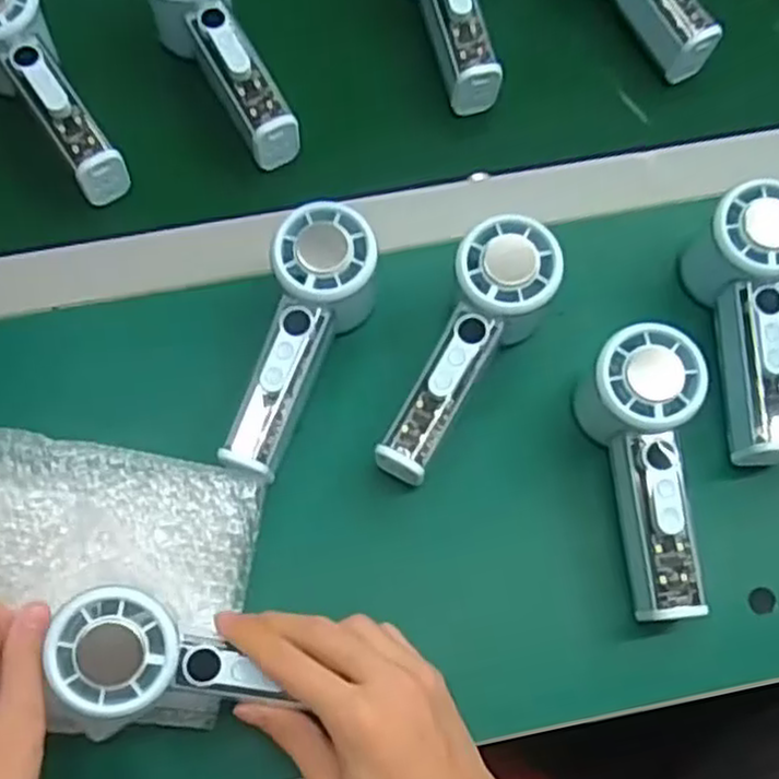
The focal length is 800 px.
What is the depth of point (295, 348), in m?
0.429
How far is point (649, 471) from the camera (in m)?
0.404
